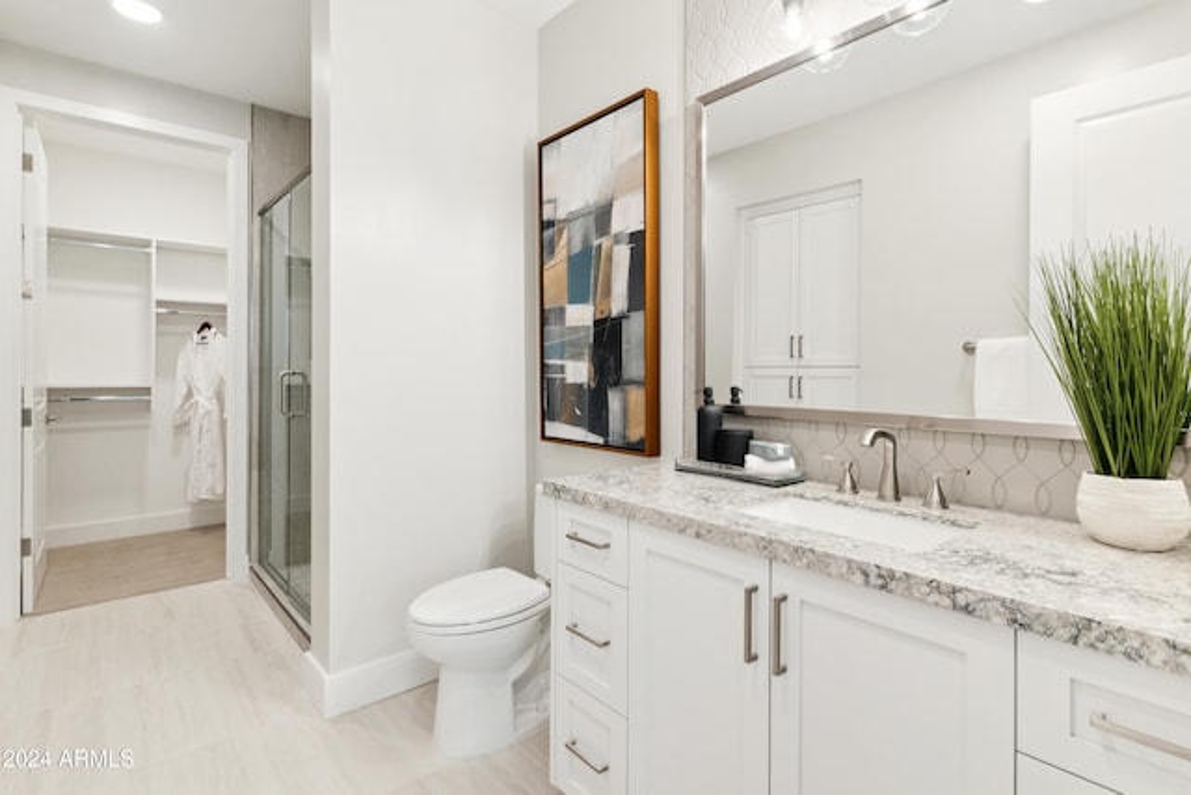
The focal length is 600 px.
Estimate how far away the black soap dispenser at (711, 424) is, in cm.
182.4
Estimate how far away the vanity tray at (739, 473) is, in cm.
163.3
